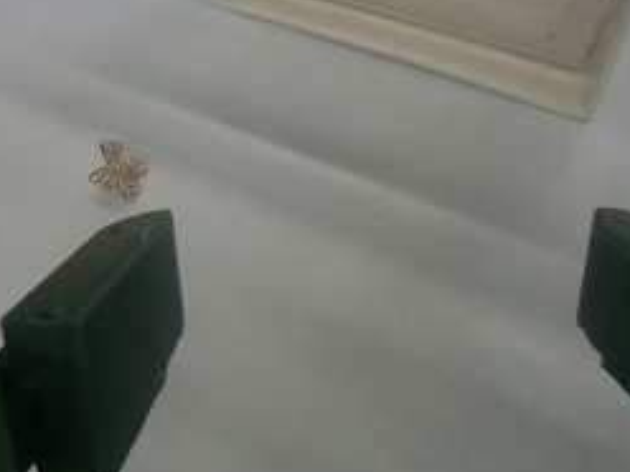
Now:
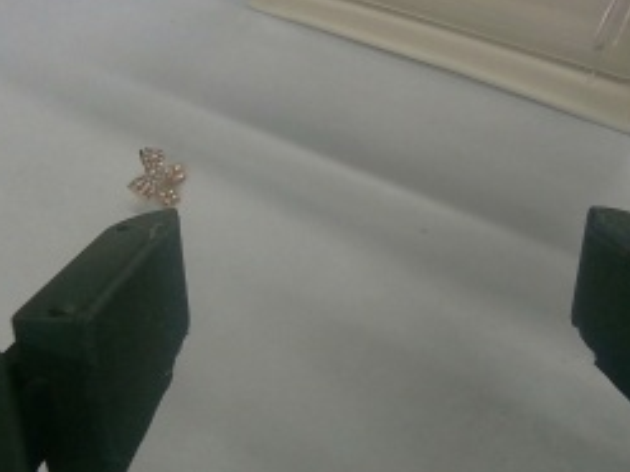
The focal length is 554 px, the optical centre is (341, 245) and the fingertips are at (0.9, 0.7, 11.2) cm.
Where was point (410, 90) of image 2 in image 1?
[369, 82]
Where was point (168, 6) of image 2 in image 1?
[133, 3]
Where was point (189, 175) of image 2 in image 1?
[149, 167]
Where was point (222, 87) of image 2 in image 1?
[184, 82]
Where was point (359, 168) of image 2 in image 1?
[320, 159]
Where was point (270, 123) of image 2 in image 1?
[231, 116]
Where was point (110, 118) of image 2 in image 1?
[73, 113]
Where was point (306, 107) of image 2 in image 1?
[267, 101]
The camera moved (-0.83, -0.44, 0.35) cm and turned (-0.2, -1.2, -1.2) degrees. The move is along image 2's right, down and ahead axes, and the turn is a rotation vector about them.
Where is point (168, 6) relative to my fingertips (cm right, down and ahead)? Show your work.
In image 1: (133, 3)
Lens distortion: small, but the parallax is too slight for a reliable depth
Depth ≈ 20.1 cm
Right of the camera = (x - centre x) · depth / focal length = (168 - 341) · 20.1 / 554 = -6.3 cm
Down from the camera = (y - centre y) · depth / focal length = (6 - 245) · 20.1 / 554 = -8.7 cm
From the fingertips = (right, down, depth) - fingertips = (-6.3, -8.7, 20.1) - (0.9, 0.7, 11.2) = (-7.2, -9.4, 8.9) cm
Between the fingers? no
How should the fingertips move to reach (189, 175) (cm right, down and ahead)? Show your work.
In image 1: (149, 167)
Lens distortion: small
Without the rotation = (149, 167) rotated by (0.2, 1.2, 1.2) degrees = (163, 162)
Shift in x = 163 - 189 = -26 px
Pixels from centre = 163 - 341 = -178 px
Depth = (focal length · move right - pixels from centre · move ahead) / shift = (554 · (-0.83) - (-178) · 0.35) / (-26) = (-459.82 - (-62.3)) / (-26) = -397.52 / (-26) = 15.3 cm
Right of the camera = (x - centre x) · depth / focal length = (189 - 341) · 15.3 / 554 = -4.2 cm
Down from the camera = (y - centre y) · depth / focal length = (175 - 245) · 15.3 / 554 = -1.9 cm
From the fingertips = (right, down, depth) - fingertips = (-4.2, -1.9, 15.3) - (0.9, 0.7, 11.2) = (-5.1, -2.6, 4.1) cm
Between the fingers? no
